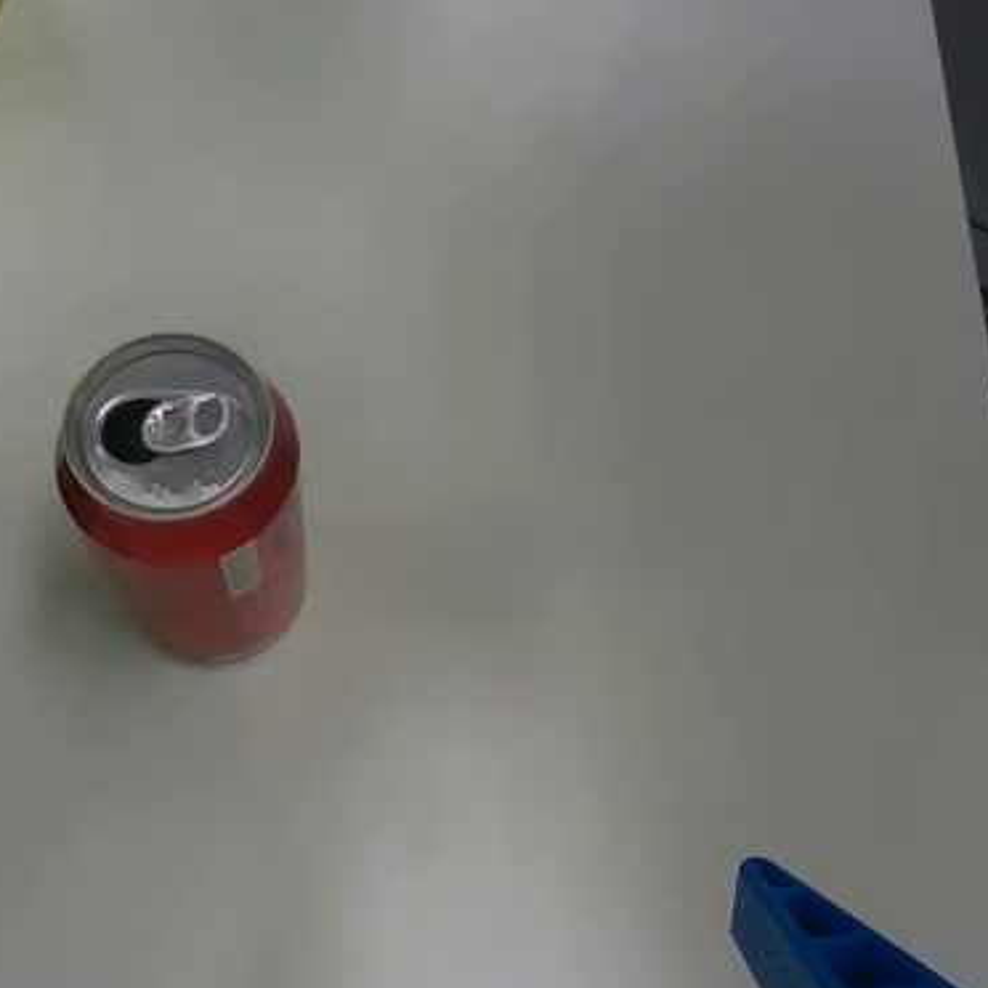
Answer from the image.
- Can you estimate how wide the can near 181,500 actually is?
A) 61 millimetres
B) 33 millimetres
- A
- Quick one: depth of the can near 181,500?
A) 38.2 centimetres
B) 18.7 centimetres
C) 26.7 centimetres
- C
